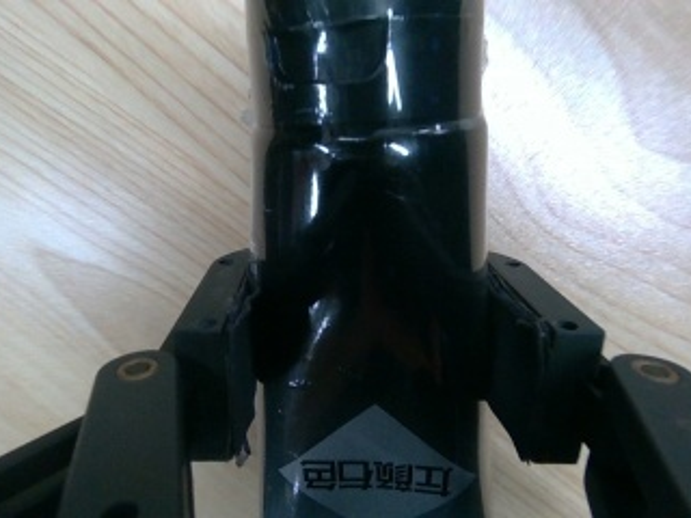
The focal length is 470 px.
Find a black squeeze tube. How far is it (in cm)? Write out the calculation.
Position in the image: (366, 314)
Edges: (255, 259), (484, 257)
Size in pixels = sqrt((484 - 255)^2 + (259 - 257)^2) = 229 px
True size: about 4.0 cm
Distance from the camera = focal length * true size / size in pixels = 470 * 4.0 / 229 = 8.2 cm
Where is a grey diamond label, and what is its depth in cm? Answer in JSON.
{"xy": [372, 471], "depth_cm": 8.0}
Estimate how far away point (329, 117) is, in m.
0.072
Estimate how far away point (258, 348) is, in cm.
8.6
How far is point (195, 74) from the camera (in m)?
0.117
